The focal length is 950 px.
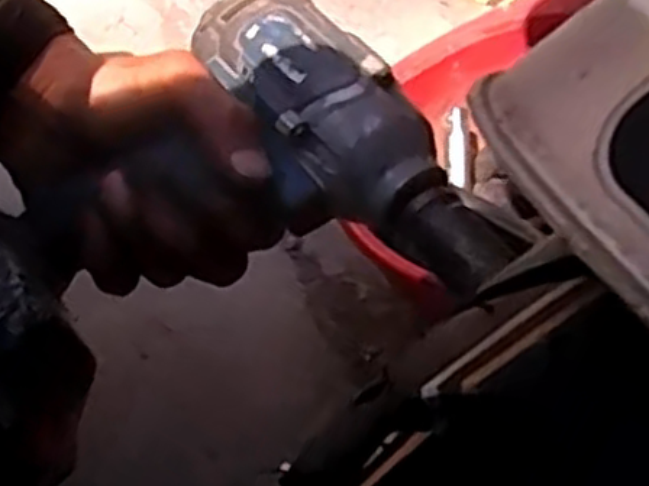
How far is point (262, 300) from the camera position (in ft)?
2.098

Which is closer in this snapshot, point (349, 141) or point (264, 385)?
point (349, 141)

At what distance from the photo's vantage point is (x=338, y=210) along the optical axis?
37.3 centimetres

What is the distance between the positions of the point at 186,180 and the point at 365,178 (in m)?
0.070

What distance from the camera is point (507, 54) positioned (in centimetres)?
63.2

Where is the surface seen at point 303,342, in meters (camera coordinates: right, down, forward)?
(-0.014, 0.064, 0.620)

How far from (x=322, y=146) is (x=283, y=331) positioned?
276mm

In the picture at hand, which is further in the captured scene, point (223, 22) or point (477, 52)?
point (477, 52)

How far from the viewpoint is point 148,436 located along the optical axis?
554 millimetres

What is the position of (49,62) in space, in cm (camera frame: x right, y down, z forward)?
(-11.8, -7.8, 39.8)

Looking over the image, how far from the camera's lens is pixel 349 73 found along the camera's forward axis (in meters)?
0.375

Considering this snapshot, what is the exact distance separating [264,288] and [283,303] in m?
0.017

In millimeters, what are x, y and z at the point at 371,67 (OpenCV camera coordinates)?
(18, -69, 378)

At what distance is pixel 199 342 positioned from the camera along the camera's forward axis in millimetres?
614

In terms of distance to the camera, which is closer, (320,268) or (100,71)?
(100,71)

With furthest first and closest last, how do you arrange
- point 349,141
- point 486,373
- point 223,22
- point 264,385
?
point 264,385 > point 223,22 > point 349,141 > point 486,373

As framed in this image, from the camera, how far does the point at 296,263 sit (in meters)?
0.662

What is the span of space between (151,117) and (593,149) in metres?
0.277

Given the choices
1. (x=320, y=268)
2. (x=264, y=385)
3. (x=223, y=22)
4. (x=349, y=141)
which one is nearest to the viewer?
(x=349, y=141)

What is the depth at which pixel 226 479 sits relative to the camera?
1.780 feet

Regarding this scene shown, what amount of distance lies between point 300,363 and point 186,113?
27.6 cm

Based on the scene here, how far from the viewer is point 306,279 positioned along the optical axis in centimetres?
65.7

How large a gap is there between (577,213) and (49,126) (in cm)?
32.0
